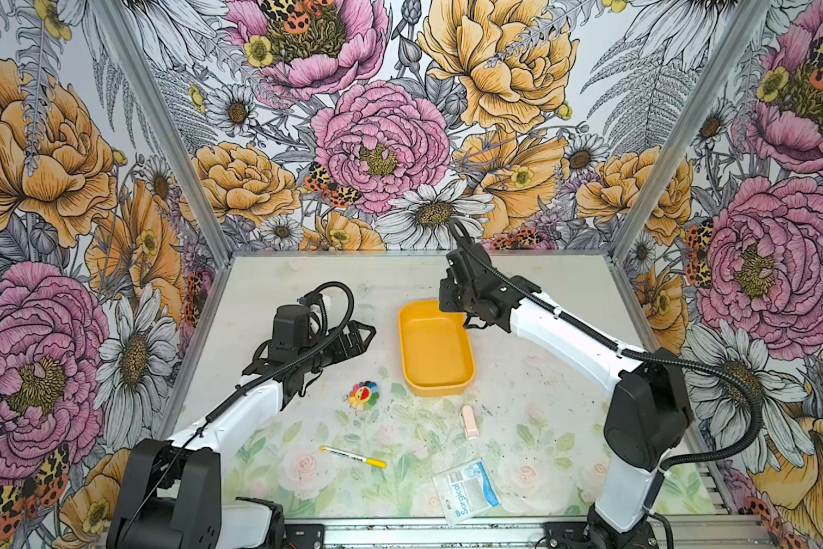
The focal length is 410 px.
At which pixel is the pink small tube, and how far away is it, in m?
(469, 421), 0.881 m
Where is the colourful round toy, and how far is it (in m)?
(363, 396), 0.931 m
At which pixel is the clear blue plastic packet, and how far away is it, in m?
(465, 490), 0.812 m
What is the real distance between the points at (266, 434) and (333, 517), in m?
0.228
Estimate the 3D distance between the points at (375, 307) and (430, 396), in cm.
28.8
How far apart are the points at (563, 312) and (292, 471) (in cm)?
62.5
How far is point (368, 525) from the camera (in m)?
0.788
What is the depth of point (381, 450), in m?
0.869
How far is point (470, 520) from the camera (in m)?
0.784
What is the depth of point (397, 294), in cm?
113.9
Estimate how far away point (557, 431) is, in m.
0.899
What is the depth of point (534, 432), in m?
0.898
